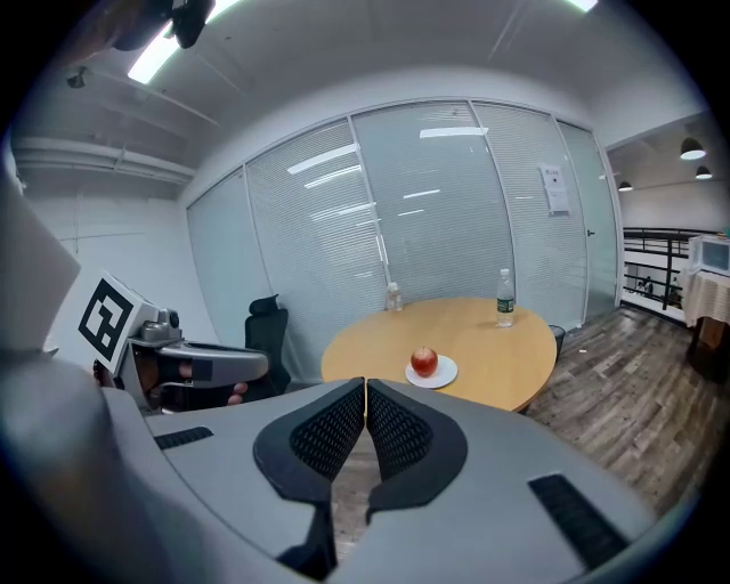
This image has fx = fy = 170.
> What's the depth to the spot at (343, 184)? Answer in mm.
1174
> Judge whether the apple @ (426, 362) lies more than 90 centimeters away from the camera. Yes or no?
No
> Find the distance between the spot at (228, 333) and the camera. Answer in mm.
1617
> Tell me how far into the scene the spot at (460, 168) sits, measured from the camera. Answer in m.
1.050
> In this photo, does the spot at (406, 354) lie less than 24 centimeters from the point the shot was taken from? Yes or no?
No
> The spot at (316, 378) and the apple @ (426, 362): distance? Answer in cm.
149.8
